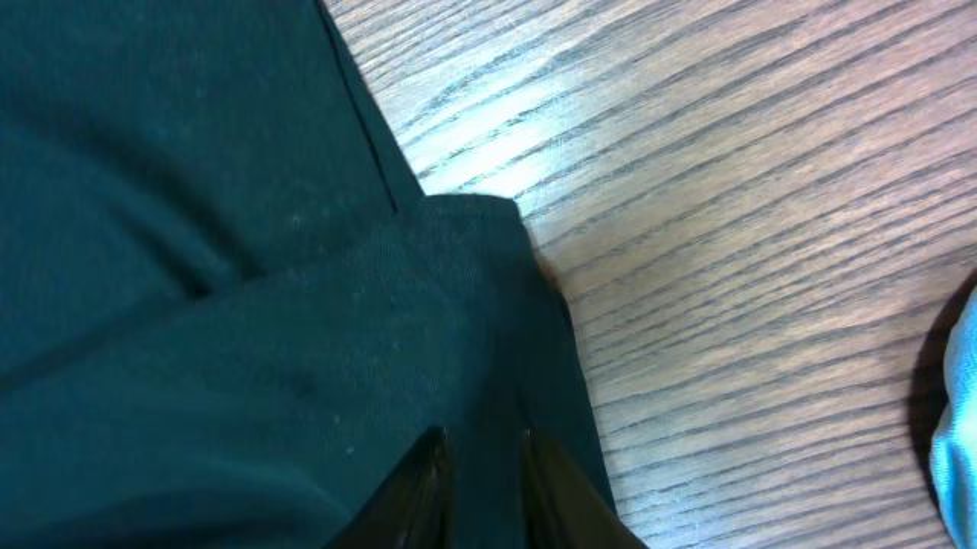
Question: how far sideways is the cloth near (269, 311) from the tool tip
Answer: 3.1 in to the left

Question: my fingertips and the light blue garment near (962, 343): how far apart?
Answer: roughly 5.9 in

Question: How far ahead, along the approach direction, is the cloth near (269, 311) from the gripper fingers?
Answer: roughly 3.4 in

